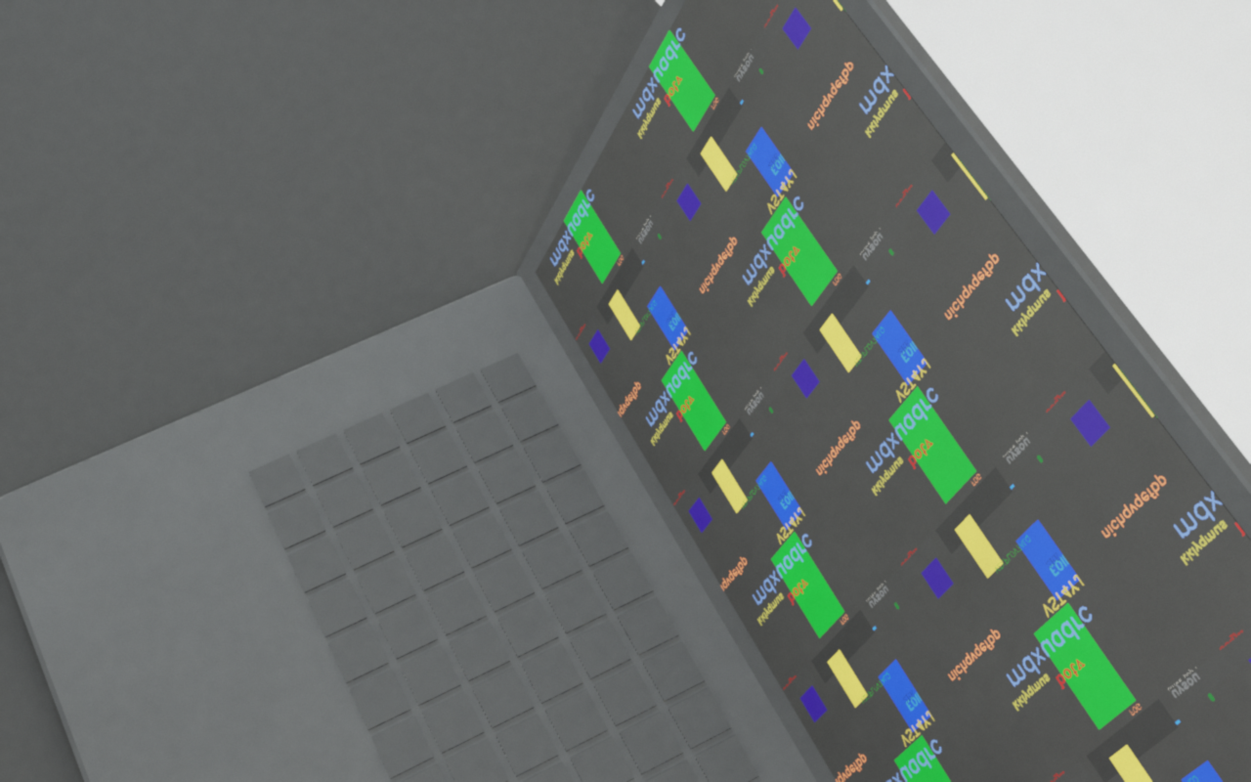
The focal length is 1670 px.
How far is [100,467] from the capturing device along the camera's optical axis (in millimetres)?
622

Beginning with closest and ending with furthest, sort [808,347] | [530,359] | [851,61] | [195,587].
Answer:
[851,61], [808,347], [195,587], [530,359]

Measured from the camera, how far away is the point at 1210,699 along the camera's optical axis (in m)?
0.44

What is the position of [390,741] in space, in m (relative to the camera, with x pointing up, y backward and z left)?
(-0.120, -0.571, 0.080)

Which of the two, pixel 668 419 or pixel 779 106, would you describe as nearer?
pixel 779 106

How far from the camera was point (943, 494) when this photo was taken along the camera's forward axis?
0.50 metres

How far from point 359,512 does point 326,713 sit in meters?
0.08

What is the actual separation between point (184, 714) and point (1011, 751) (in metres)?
0.28

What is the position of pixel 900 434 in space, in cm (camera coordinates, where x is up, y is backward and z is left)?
(-1.3, -51.2, -8.4)

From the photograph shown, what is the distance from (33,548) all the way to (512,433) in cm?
17.9

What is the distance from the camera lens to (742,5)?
54.0 cm

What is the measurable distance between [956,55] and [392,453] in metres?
1.05

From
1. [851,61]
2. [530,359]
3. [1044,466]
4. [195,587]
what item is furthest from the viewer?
[530,359]

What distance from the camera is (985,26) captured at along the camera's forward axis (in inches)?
61.22

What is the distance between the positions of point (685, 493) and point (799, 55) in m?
0.17

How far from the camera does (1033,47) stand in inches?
60.77

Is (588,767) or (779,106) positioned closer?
(779,106)

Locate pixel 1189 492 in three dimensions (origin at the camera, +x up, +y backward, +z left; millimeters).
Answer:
(-26, -433, -146)

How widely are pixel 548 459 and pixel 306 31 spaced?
246mm

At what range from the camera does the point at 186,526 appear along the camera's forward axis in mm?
611

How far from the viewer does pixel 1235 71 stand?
1.53 meters

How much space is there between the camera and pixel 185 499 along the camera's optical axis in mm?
616
